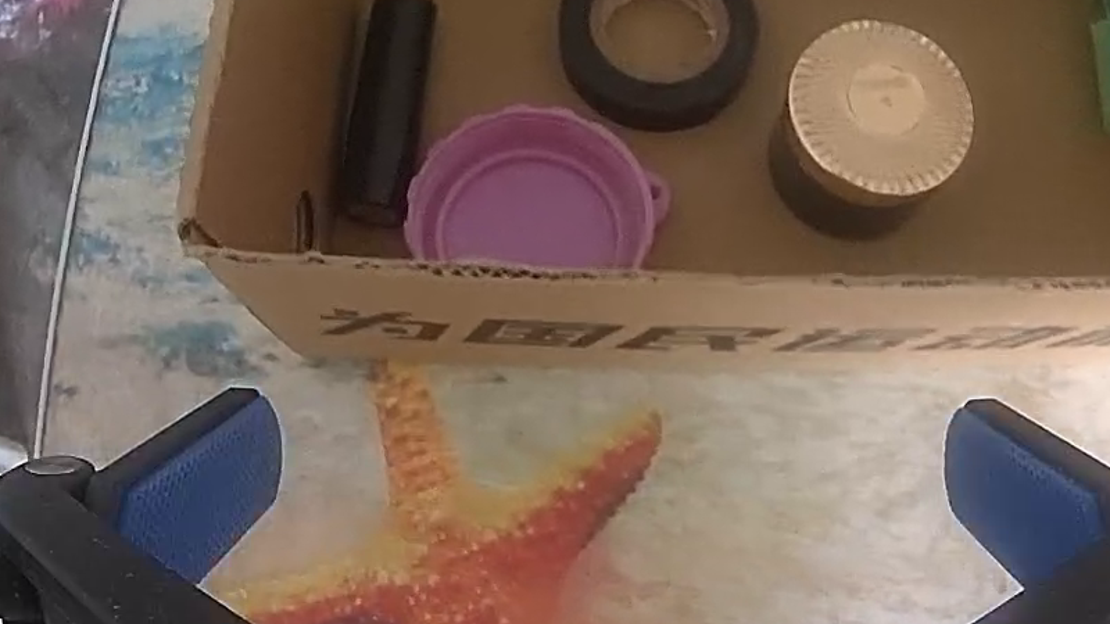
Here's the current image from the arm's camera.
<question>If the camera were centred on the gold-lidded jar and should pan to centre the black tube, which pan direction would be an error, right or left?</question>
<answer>right</answer>
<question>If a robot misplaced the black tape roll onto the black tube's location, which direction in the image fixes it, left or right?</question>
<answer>right</answer>
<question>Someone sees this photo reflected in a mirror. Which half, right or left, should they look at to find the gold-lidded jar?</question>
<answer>left</answer>
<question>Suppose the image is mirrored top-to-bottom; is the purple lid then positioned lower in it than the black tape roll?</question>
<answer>no</answer>
